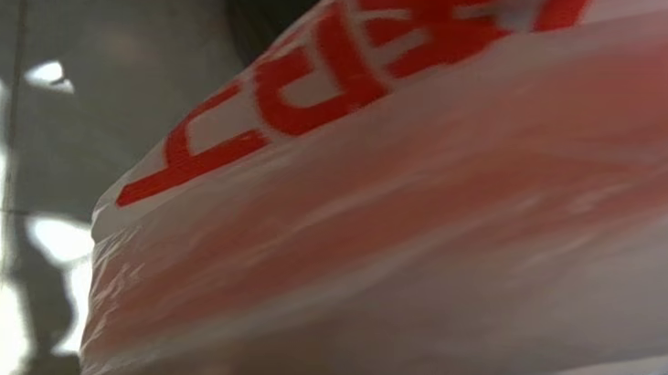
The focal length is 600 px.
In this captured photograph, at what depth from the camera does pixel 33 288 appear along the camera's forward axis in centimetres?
40.0

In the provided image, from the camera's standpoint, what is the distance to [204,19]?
36.7 cm

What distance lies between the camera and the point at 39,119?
36.0 centimetres

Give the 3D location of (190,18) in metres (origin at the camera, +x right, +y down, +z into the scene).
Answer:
(-0.088, -0.103, 0.364)

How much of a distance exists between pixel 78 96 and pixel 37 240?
0.343ft

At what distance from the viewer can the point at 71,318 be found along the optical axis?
0.422 meters

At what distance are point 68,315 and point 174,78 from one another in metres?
0.191

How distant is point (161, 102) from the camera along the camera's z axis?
383 millimetres

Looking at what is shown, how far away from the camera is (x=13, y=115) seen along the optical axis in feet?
1.158

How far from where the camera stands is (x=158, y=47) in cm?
36.7

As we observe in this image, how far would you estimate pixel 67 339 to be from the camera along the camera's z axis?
1.397ft

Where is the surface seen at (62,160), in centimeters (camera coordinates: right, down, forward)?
(-17.6, -1.8, 37.6)

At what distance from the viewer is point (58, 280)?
1.330 ft

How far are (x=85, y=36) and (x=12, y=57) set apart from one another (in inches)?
1.72

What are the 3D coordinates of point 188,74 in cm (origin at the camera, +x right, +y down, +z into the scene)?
(-9.4, -7.2, 38.1)
